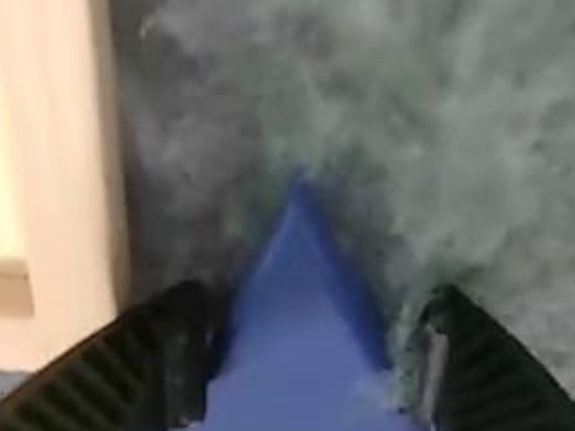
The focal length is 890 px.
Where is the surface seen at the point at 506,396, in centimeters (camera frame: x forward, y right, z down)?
(10.5, 2.5, 2.0)

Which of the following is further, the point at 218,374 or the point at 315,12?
the point at 218,374

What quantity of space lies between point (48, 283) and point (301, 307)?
33mm

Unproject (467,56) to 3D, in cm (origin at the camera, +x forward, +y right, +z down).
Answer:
(9.9, 2.0, -1.7)

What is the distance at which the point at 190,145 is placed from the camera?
0.353 ft

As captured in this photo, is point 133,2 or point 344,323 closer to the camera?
point 133,2

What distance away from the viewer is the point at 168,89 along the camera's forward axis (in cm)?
10.3

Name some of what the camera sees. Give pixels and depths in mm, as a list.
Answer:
- dark blue triangle (297, 392): 129 mm

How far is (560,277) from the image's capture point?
0.120 metres

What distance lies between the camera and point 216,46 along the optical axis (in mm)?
99

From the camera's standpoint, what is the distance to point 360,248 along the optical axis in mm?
118

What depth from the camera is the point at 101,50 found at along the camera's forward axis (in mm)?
95

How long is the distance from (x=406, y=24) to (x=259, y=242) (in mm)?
36

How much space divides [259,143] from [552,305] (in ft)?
0.153

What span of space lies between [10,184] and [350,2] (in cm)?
4.8

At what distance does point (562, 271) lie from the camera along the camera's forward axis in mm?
119

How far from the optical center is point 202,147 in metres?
0.108
